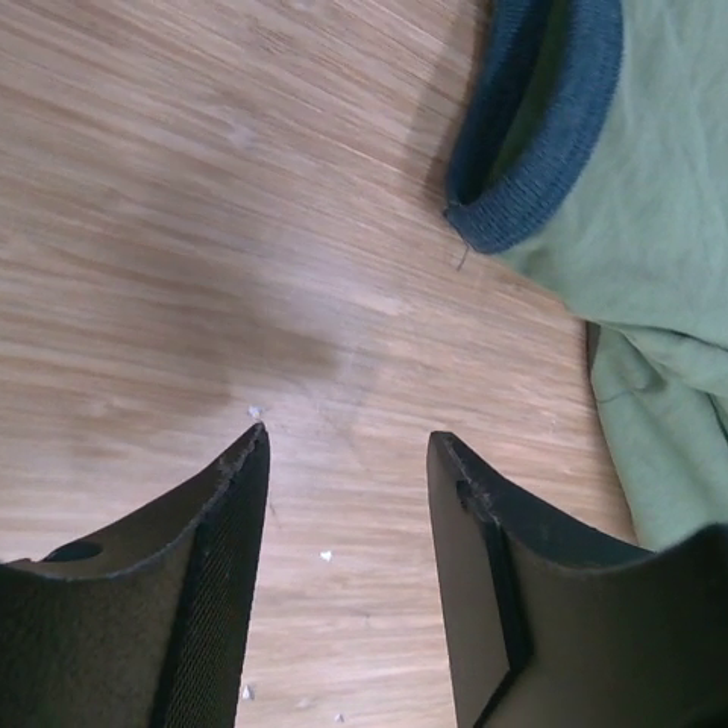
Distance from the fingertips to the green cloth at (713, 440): 16cm.
